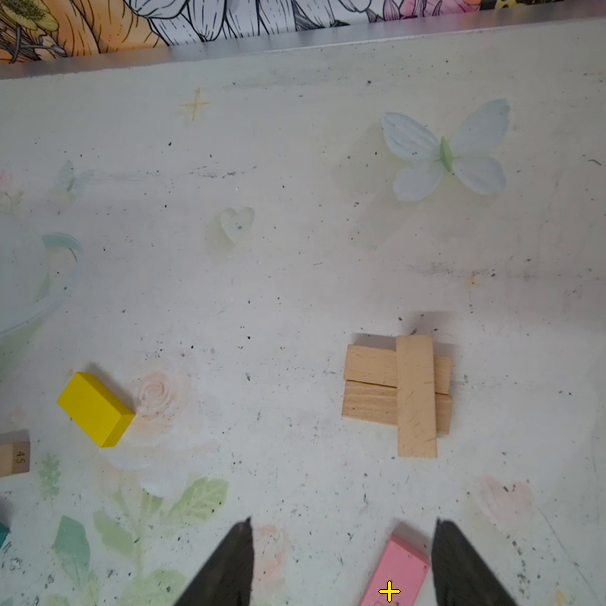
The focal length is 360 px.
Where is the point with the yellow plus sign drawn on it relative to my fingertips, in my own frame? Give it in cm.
Right: 3.2 cm, down: 15.1 cm, forward: 7.5 cm
